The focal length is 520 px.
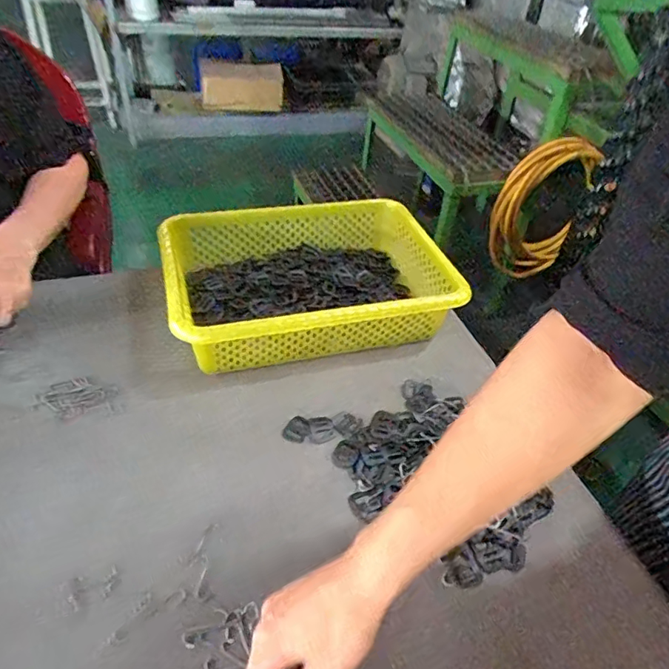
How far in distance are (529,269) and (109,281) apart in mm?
1178

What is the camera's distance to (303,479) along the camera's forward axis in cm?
51.6

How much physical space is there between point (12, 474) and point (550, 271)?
4.538 ft

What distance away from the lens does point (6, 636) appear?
1.278ft

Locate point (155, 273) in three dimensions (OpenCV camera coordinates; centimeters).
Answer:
(-24.4, -8.3, 70.9)

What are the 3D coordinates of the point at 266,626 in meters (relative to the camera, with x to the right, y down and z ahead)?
(-0.043, 0.182, 0.324)

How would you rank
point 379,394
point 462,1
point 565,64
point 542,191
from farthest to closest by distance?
point 462,1, point 565,64, point 542,191, point 379,394

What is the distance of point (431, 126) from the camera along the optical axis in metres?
2.022

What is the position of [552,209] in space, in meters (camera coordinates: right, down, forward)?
(0.595, -0.342, 1.418)

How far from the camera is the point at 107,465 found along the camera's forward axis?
0.504 meters

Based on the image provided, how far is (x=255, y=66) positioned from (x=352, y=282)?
2085mm

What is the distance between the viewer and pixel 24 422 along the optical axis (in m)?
0.531

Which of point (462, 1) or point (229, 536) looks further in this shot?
point (462, 1)

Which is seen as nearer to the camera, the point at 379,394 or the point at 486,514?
the point at 486,514

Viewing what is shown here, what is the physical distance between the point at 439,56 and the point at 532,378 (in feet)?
6.784

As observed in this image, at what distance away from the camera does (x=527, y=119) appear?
202.3cm

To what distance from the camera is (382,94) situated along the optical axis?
227.8 cm

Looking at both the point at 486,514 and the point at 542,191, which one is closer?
the point at 486,514

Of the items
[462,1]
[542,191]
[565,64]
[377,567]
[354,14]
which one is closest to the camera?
[377,567]

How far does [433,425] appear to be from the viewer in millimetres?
551

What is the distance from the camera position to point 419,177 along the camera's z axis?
2.068m

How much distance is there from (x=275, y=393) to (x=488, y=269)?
103.9 cm

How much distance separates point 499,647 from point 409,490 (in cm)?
19.3
